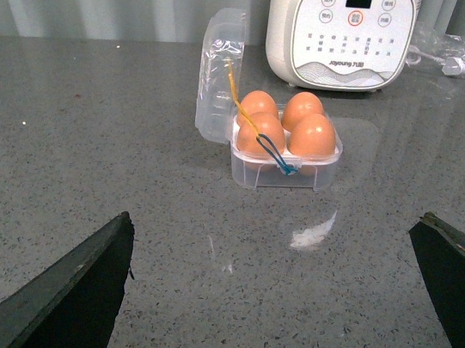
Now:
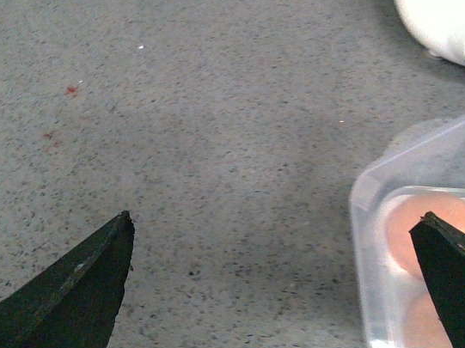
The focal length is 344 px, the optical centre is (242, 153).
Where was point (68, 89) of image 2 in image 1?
[75, 95]
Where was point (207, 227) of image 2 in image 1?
[147, 137]
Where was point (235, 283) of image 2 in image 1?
[159, 154]
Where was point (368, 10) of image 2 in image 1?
[258, 71]
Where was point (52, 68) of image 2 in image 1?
[66, 88]
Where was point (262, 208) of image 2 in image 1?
[179, 132]
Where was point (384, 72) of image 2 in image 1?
hidden
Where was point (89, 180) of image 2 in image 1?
[83, 124]
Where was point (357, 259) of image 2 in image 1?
[227, 144]
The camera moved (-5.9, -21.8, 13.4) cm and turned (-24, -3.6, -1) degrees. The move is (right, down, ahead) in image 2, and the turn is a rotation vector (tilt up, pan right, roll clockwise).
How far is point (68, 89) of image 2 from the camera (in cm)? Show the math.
Match in image 1: (75, 95)
Lens distortion: small
Without the rotation = (75, 95) rotated by (24, 3.6, 1) degrees = (76, -74)
Shift in y = -74 - 89 = -163 px
Pixels from centre = -74 - 153 = -227 px
Depth = (focal length × move down - pixels from centre × move ahead) / shift = (344 × (-21.8) - (-227) × 13.4) / (-163) = (-7499.2 - (-3041.8)) / (-163) = -4457.4 / (-163) = 27.3 cm
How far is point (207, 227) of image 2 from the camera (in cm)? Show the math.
Match in image 1: (147, 137)
Lens distortion: small
Without the rotation = (147, 137) rotated by (24, 3.6, 1) degrees = (162, -20)
Shift in y = -20 - 227 = -247 px
Pixels from centre = -20 - 153 = -173 px
Depth = (focal length × move down - pixels from centre × move ahead) / shift = (344 × (-21.8) - (-173) × 13.4) / (-247) = (-7499.2 - (-2318.2)) / (-247) = -5181 / (-247) = 21.0 cm
